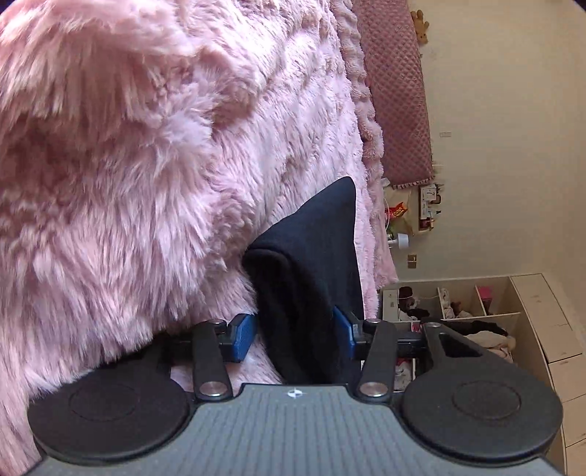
The wardrobe shelves @ [457, 304] and the spot at [505, 331]: which one is nearer to the camera?
the spot at [505, 331]
Work out which of the spot at [503, 287] and the spot at [384, 264] is closer to the camera.
the spot at [384, 264]
How far is the spot at [515, 242] from me, looking through this camera (m)? Roughly is fine.
2.1m
distance from camera to the spot at [506, 134] (m)? Roughly is fine.
1.7m
Distance, the wardrobe shelves @ [457, 304] to the spot at [438, 178] (m)? Roughly is fine.
1.5m
Between the spot at [384, 264] and the spot at [503, 287], how far is it (m)? Roughly is fine.
2.4m
i need the depth for the spot at [438, 178]
I need it in m. Roughly is fine.
2.1m
